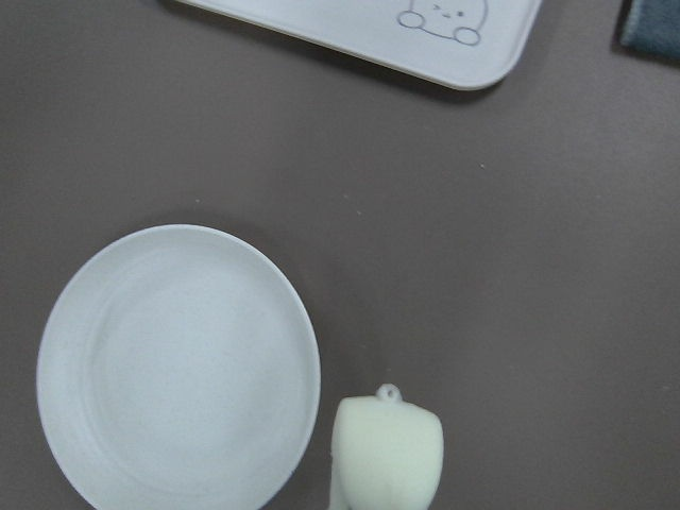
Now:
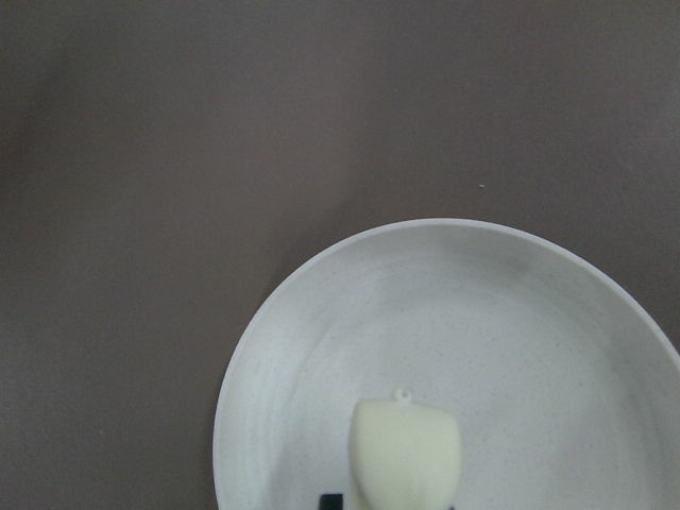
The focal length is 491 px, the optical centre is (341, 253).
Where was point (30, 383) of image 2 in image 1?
out of view
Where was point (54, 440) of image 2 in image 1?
out of view
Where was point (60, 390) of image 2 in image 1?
out of view
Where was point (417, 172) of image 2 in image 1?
[170, 192]
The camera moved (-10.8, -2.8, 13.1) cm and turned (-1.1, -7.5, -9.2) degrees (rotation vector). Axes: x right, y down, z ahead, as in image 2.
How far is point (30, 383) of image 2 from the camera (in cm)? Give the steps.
In image 1: out of view, so can't triangulate
Estimated depth ≈ 29.8 cm
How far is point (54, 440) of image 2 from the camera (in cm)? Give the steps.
In image 1: out of view, so can't triangulate
Estimated depth ≈ 28.7 cm
